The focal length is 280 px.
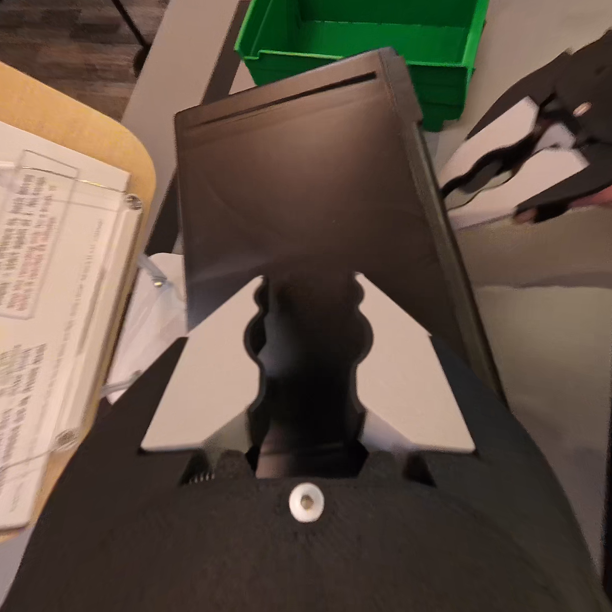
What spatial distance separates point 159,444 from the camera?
0.062 m

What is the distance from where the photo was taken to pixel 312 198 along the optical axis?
17.0 cm

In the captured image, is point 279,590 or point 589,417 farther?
point 589,417

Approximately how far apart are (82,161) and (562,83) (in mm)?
355

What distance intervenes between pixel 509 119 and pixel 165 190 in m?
0.457

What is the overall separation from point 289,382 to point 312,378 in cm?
1.3

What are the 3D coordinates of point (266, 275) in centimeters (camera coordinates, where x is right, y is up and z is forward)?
(-2.3, 1.8, 16.5)

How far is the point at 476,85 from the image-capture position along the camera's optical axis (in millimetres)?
405

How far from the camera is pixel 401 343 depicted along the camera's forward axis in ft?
0.294

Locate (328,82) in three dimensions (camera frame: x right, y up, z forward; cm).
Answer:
(1.4, 14.6, 18.4)

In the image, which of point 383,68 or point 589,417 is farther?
point 589,417

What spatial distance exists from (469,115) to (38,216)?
511mm

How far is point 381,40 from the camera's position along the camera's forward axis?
447mm

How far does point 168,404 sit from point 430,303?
0.127 metres

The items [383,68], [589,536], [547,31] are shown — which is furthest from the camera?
[547,31]

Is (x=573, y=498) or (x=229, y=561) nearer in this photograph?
(x=229, y=561)

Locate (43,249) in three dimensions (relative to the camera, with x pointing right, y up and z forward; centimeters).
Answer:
(-20.1, 4.3, 21.7)

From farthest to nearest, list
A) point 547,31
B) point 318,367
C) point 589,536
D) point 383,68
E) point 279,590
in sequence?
point 547,31 → point 589,536 → point 383,68 → point 318,367 → point 279,590

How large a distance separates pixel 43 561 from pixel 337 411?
11.3cm

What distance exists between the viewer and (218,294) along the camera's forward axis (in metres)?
0.168

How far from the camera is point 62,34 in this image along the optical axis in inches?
65.23

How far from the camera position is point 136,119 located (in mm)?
501

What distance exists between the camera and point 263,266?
0.545 feet
